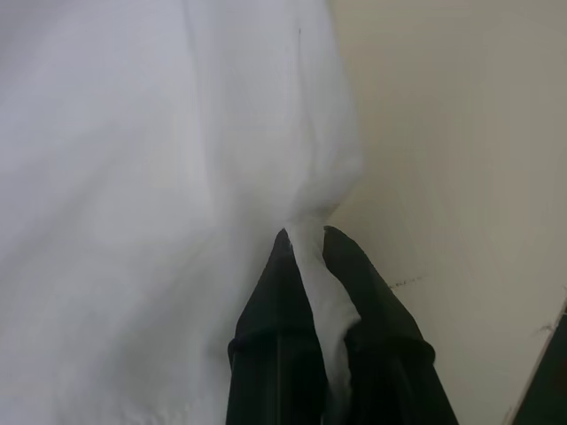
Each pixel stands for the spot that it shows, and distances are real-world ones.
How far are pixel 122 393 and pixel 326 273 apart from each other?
0.179ft

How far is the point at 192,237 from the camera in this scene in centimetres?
9.5

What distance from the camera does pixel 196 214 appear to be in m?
0.097

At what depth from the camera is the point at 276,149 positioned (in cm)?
9.6

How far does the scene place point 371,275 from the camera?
0.214 ft

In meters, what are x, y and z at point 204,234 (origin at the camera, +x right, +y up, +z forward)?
(-0.021, -0.005, 0.094)

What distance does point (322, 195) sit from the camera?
0.093m

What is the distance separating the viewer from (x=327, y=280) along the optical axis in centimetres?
6.3

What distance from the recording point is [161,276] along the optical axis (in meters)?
0.091

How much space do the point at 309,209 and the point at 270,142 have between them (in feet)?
0.072

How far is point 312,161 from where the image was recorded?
0.305 ft

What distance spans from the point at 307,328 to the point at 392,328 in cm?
1.4

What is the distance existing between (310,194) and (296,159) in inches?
0.40

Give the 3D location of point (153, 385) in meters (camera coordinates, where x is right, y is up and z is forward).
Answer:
(-0.029, -0.038, 0.077)

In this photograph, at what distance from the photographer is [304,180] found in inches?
3.63

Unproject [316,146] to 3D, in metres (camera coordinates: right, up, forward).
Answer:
(0.009, 0.018, 0.094)
